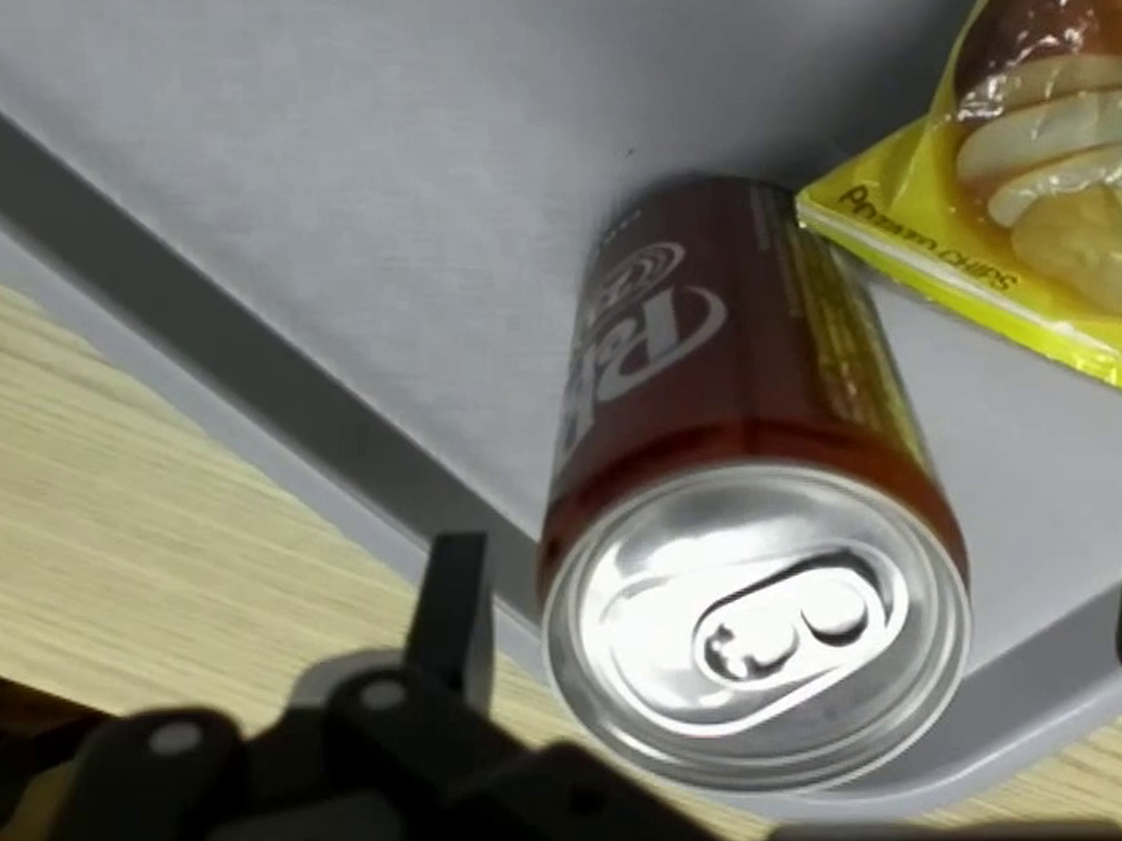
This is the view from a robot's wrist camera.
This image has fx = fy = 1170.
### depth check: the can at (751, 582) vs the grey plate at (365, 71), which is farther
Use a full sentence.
Between the can at (751, 582) and the grey plate at (365, 71), the greater distance from the camera belongs to the grey plate.

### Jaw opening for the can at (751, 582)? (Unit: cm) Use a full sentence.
The estimated width of the can at (751, 582) is 4.9 cm.

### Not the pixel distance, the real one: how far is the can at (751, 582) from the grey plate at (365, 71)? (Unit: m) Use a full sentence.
Measured in 3D, the distance from the can at (751, 582) to the grey plate at (365, 71) is 0.129 m.

